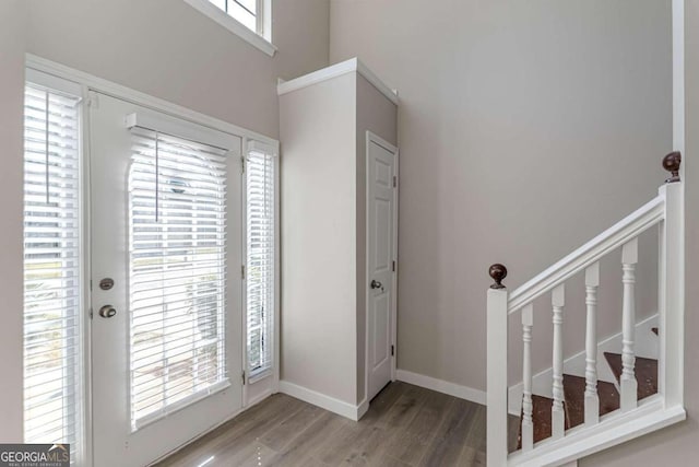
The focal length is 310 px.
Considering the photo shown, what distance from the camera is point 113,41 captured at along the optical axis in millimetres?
1604

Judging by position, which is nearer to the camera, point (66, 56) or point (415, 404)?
point (66, 56)

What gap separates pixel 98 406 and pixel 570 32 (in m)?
3.72

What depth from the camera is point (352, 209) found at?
7.47 feet

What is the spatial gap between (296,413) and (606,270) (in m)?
2.45

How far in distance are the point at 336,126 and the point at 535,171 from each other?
1.52m

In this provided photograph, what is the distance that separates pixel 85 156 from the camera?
1508mm

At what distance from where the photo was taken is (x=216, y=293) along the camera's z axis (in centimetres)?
212

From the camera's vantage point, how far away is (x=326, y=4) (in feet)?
10.3

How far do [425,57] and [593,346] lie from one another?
2.46 m

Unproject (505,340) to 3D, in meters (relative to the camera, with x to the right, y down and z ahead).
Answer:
(0.74, 0.51, 1.47)

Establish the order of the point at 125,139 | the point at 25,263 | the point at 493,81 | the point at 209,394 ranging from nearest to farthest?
1. the point at 25,263
2. the point at 125,139
3. the point at 209,394
4. the point at 493,81

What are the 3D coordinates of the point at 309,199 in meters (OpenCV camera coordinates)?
(-0.32, -0.27, 2.48)

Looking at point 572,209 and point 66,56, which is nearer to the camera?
point 66,56

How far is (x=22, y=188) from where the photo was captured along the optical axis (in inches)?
43.8

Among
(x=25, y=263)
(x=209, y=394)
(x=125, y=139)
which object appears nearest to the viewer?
(x=25, y=263)

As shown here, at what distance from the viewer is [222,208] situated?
7.00 feet

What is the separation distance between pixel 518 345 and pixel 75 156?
3.02m

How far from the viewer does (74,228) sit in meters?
1.48

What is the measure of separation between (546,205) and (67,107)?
9.61 ft

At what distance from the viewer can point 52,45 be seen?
1.40 meters

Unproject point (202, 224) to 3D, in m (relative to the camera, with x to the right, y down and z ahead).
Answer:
(-0.95, -0.06, 2.01)

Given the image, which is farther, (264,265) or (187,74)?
(264,265)
